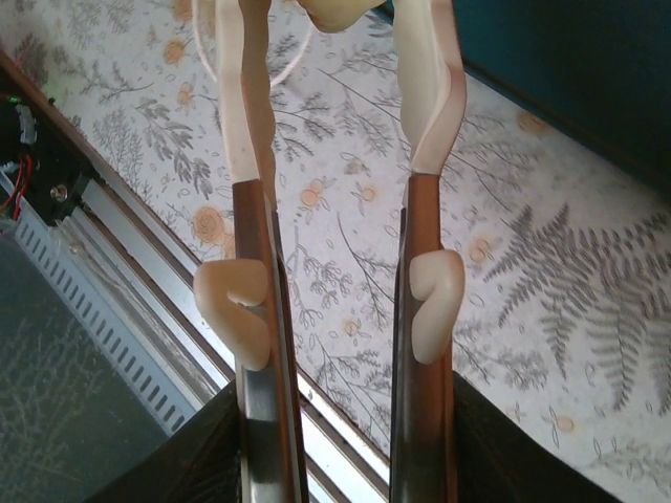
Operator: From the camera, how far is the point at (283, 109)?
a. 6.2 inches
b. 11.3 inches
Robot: b. 11.3 inches
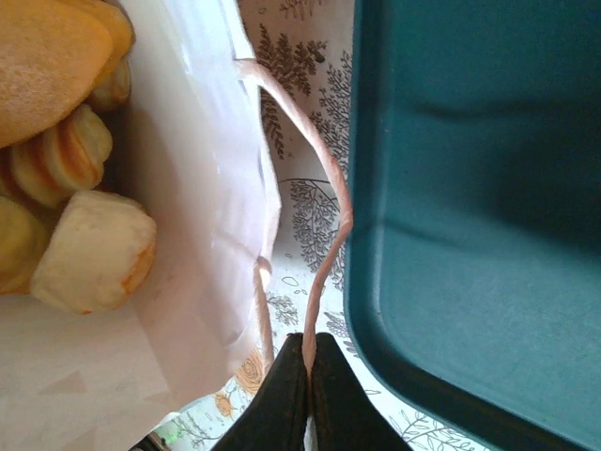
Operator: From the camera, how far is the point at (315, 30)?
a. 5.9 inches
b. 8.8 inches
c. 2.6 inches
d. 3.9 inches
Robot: a. 5.9 inches
